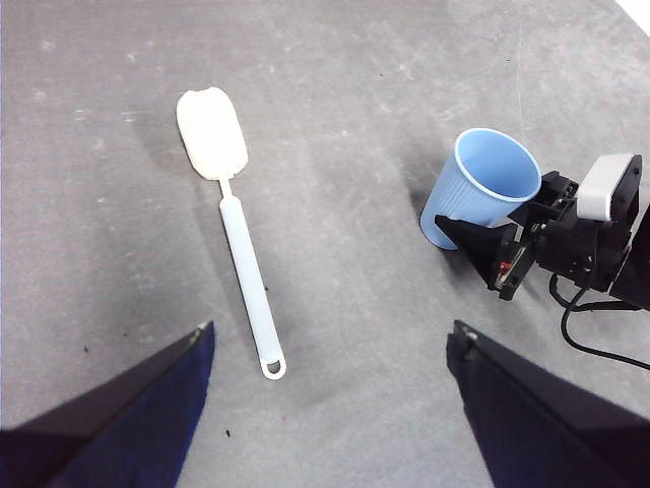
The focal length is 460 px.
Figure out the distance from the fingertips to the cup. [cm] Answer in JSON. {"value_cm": 38.1}
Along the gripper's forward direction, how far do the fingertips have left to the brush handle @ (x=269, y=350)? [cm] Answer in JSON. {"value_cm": 20.4}
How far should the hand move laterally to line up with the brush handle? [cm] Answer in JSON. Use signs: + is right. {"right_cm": -5.1}
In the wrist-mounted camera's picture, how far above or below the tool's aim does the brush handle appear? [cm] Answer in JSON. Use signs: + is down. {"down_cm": 13.9}
